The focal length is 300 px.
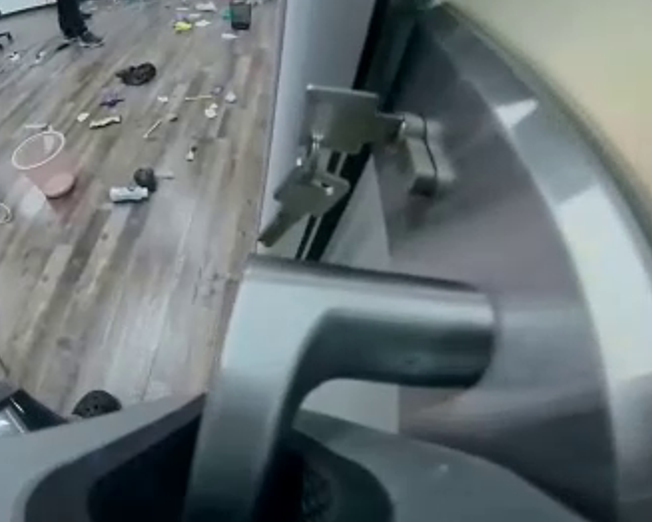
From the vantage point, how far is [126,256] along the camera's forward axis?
99.1 cm

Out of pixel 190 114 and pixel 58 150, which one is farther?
pixel 190 114

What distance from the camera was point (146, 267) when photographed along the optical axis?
0.99 m

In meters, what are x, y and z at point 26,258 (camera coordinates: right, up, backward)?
(-1.204, -0.008, -0.843)

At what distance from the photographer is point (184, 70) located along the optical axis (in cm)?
176.1

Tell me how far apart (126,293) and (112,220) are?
368 millimetres

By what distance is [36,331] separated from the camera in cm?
74.5

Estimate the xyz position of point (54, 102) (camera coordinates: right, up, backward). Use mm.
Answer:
(-1731, 1087, -1310)

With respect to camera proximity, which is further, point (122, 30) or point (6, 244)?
point (122, 30)

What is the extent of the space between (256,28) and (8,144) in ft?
7.97

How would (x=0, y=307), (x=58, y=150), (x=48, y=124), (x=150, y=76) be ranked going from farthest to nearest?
(x=150, y=76), (x=48, y=124), (x=58, y=150), (x=0, y=307)

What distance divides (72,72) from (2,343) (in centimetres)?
214.0

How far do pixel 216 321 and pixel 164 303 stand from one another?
0.20m

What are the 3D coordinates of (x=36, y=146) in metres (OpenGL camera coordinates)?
(-1.318, 0.550, -0.927)

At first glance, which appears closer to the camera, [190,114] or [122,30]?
[190,114]

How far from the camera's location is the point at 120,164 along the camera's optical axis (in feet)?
3.94

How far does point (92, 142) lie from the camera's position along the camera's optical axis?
1.22 metres

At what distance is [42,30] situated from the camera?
1.81 m

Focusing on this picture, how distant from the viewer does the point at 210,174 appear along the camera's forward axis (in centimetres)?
130.9

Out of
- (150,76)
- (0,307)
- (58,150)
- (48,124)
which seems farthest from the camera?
(150,76)

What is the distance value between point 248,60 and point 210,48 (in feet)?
1.26

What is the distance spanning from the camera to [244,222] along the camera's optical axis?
1.22m

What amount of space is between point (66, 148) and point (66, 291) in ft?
3.00
